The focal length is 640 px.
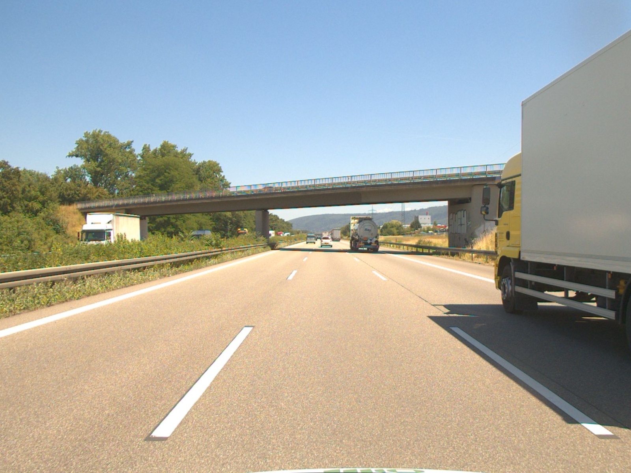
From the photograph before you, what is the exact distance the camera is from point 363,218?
65584mm

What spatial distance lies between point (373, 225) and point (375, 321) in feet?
177

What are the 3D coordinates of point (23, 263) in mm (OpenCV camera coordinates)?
(-7099, 624, 15790)

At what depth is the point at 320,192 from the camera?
2643 inches

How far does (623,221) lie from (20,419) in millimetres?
7072

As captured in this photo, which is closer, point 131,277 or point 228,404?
point 228,404

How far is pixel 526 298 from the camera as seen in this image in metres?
11.9

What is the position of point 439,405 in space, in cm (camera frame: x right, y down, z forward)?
(112, 145, 571)

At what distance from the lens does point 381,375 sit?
714cm

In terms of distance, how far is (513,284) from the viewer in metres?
13.0

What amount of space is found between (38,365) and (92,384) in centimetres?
134

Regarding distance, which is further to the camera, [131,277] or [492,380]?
[131,277]

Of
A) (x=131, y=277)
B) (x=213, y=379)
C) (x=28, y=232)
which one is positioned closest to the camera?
(x=213, y=379)

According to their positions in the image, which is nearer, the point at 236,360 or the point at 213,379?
the point at 213,379

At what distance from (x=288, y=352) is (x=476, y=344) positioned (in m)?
2.70

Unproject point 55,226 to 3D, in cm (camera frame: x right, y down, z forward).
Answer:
(-3251, -119, 8090)

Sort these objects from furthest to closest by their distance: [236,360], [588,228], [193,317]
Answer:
1. [193,317]
2. [588,228]
3. [236,360]

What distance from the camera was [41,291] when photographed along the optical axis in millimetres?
13524

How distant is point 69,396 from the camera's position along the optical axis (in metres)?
6.18

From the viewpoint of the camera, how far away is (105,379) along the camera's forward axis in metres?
6.89

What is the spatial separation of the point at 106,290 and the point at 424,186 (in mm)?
44467

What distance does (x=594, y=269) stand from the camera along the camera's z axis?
29.4ft

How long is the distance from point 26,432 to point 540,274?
9005 mm
